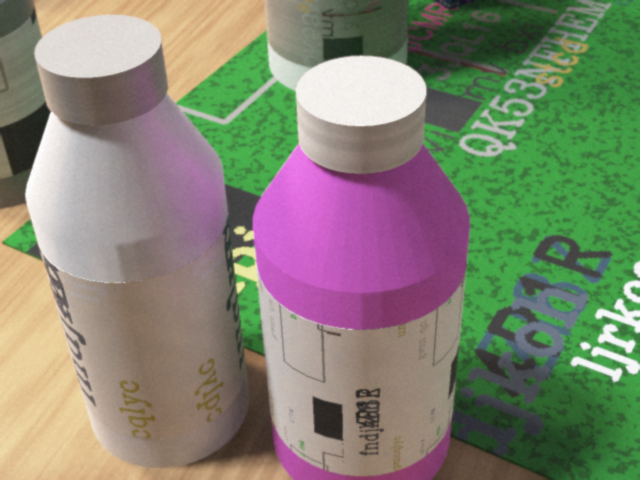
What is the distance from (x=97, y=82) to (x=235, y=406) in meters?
0.121

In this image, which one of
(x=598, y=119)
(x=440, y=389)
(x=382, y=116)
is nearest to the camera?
(x=382, y=116)

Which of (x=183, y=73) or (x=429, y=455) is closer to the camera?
(x=429, y=455)

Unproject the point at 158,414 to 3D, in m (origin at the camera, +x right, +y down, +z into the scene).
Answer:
(-0.047, 0.051, 0.280)

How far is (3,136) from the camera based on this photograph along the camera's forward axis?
376mm

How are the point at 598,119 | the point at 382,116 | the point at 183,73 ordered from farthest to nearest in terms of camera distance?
1. the point at 183,73
2. the point at 598,119
3. the point at 382,116

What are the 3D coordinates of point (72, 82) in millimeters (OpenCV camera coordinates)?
(-57, -36, 219)

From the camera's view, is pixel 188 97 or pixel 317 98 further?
pixel 188 97

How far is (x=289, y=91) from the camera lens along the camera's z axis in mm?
456

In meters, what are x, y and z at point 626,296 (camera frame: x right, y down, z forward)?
(0.110, 0.020, 0.345)

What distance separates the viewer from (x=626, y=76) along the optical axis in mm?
458

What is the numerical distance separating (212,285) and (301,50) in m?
0.204

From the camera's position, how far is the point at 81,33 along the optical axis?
23.4 centimetres

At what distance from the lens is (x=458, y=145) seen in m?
0.419

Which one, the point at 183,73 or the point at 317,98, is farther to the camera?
the point at 183,73

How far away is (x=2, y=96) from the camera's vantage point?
367 mm

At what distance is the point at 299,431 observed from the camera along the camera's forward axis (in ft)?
0.885

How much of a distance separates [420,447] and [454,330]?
0.040 meters

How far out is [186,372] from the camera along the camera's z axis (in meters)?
0.272

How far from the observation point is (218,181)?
25.2 cm

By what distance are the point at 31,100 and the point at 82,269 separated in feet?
0.515

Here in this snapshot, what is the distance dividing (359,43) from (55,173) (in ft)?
0.740

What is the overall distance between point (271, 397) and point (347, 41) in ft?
0.675
